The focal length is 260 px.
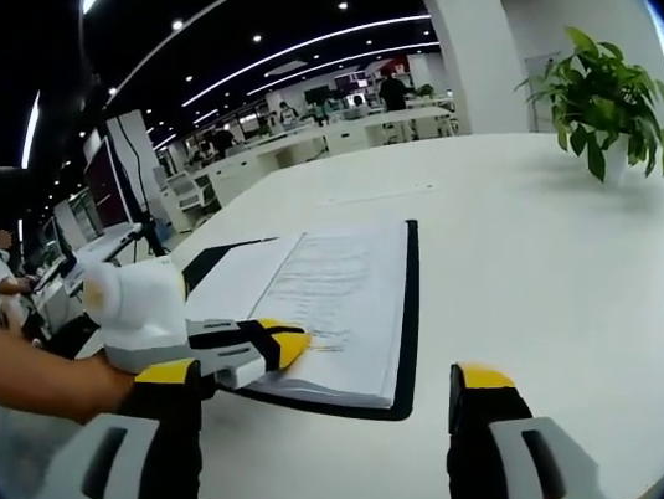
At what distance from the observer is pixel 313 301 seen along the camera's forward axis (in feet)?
0.994

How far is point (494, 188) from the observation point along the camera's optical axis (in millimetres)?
444

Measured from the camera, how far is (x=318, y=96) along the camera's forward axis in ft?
16.363

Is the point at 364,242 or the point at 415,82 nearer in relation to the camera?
the point at 364,242

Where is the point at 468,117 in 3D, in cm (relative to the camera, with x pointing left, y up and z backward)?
(-138.5, 133.1, -214.6)

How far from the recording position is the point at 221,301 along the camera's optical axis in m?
0.364

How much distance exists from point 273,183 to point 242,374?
0.919 m

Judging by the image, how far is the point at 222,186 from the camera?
2.740 m

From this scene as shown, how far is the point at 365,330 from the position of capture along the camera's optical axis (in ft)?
0.791

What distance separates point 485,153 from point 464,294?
0.613 meters

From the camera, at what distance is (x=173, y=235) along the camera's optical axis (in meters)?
3.427

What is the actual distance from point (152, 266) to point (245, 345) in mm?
101

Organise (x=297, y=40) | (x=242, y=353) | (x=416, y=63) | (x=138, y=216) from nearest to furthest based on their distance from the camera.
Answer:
(x=242, y=353) < (x=138, y=216) < (x=297, y=40) < (x=416, y=63)

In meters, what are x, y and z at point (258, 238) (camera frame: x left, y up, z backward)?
(0.154, 0.023, -0.538)

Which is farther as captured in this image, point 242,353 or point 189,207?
point 189,207

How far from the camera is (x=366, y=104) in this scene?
409.0cm

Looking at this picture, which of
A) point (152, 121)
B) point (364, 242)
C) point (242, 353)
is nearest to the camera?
point (242, 353)

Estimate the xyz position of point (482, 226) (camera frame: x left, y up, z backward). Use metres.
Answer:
(-0.225, 0.035, -0.347)

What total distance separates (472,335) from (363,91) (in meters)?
5.176

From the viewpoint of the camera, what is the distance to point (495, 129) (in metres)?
2.099

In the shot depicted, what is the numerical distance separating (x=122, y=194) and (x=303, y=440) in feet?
2.077

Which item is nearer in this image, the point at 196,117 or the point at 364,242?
the point at 364,242

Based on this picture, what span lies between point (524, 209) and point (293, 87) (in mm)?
6538
